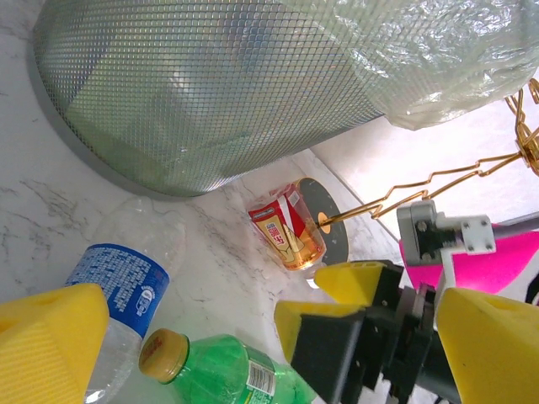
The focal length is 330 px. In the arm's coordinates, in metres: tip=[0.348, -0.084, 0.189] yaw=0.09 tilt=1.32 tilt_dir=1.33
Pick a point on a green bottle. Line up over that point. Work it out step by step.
Green bottle: pixel (216, 369)
Going straight down, the gripper lands at: (28, 366)
Gap right in the picture ~ 0.095 m
Gap up in the picture ~ 0.007 m
Picture right, in the arm's axes = (cos(yaw), sin(yaw)) = (cos(0.09), sin(0.09)) = (0.996, 0.090)
Picture up, in the arm's axes = (-sin(yaw), cos(yaw)) = (-0.090, 0.996)
Move = gap right * picture right + gap up * picture up = 0.095 * (0.996, 0.090) + 0.007 * (-0.090, 0.996) = (0.094, 0.016) m
Target = tip + move = (0.348, -0.084) + (0.094, 0.016) = (0.442, -0.068) m
Distance to move = sqrt(0.094**2 + 0.016**2) = 0.095 m
Lined up already (within 0.02 m)? 0.095 >= 0.02, so no
